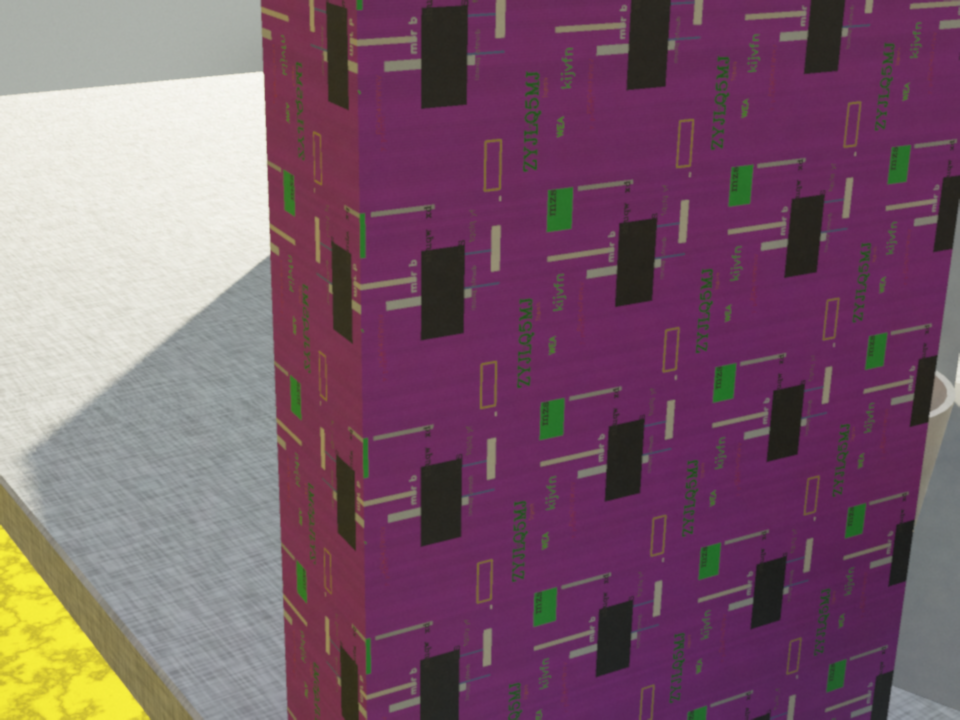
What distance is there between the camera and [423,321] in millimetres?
354

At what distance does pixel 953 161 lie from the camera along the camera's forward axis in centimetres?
42.5

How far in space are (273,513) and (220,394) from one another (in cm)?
14.5

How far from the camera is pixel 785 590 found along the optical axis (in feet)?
1.48

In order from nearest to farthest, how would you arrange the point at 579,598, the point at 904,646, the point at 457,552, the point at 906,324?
the point at 457,552 → the point at 579,598 → the point at 906,324 → the point at 904,646

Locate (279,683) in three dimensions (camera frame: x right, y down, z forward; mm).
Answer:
(-73, 117, 523)

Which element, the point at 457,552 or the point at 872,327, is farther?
the point at 872,327

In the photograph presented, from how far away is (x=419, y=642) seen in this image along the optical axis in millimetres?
386

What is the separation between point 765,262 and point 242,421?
400mm

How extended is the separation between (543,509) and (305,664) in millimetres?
90

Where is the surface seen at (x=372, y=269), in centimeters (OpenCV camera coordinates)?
(-2.5, -2.1, 34.2)

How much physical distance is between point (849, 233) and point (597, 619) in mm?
132

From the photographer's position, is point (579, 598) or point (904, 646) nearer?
point (579, 598)

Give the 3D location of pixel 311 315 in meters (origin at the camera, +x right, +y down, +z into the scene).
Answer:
(-0.044, -0.012, 0.374)

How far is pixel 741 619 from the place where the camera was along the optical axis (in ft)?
1.46

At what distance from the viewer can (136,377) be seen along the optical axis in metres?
0.80

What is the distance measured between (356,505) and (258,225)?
2.434 feet

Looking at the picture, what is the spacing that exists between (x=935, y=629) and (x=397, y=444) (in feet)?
0.97

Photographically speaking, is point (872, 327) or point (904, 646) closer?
point (872, 327)

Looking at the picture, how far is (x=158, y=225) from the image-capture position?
1079mm

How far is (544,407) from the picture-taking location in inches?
14.99

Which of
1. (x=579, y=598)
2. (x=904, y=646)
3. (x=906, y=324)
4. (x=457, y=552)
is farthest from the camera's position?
(x=904, y=646)

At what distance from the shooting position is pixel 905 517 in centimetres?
46.7
